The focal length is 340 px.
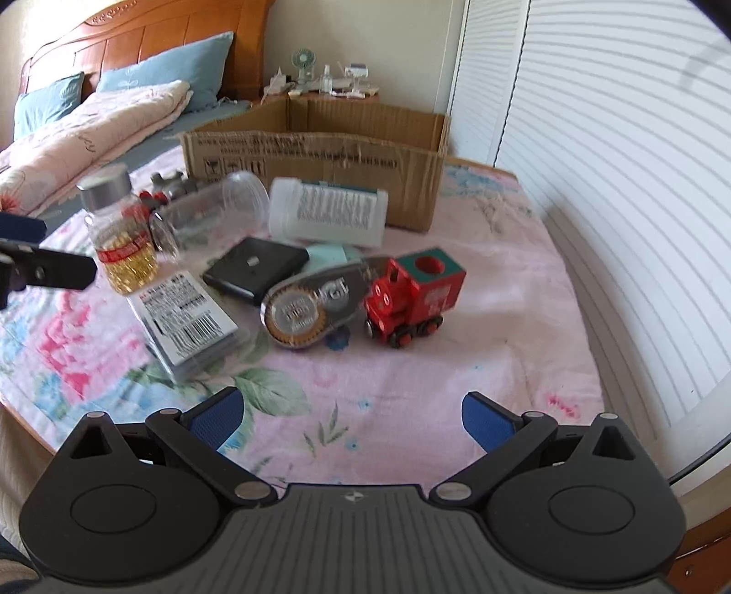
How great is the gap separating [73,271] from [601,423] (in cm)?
22.1

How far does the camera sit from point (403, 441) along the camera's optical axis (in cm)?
15.8

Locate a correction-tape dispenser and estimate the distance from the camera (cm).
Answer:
(311,306), 19.5 cm

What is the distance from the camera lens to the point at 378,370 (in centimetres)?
19.0

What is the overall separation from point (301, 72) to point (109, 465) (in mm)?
1510

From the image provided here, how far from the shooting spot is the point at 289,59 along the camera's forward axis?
1.206 m

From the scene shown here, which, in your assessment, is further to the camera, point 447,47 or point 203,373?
point 447,47

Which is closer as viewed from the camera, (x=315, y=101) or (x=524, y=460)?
(x=524, y=460)

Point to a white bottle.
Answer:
[329,210]

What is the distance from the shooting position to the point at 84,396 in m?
0.154

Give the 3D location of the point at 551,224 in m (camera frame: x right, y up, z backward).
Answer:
(0.347, 0.157, -0.515)

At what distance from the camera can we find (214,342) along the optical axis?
18.3 centimetres

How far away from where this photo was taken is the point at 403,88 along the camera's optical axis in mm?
1316

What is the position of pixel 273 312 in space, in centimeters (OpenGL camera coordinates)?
(-4.6, 0.0, -19.4)

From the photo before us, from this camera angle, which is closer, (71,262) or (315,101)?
(71,262)

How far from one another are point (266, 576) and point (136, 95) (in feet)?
4.661

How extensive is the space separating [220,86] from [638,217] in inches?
58.82

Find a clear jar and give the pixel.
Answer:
(215,205)

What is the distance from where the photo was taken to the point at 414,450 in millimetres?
154

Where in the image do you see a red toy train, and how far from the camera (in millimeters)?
(411, 297), 179 millimeters

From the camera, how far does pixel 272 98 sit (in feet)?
3.564
